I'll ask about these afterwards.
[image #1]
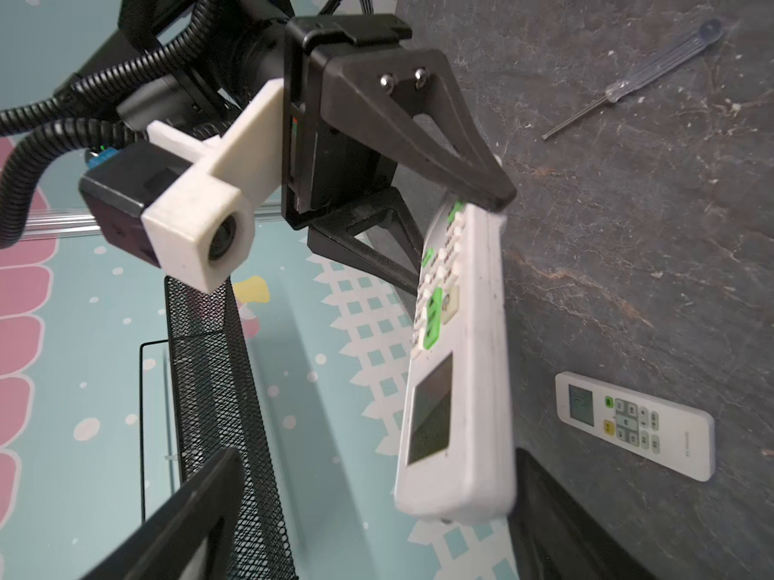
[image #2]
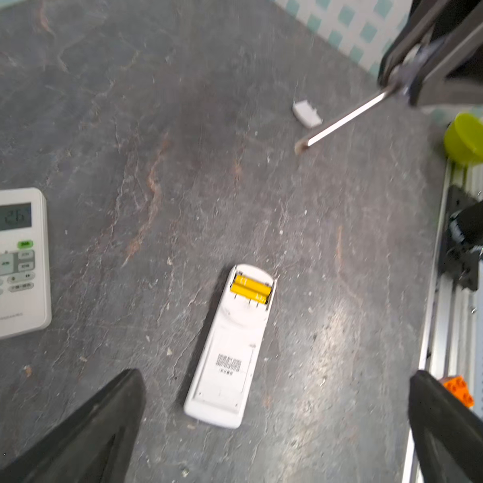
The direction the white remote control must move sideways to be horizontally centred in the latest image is right.
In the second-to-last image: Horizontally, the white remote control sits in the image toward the right.
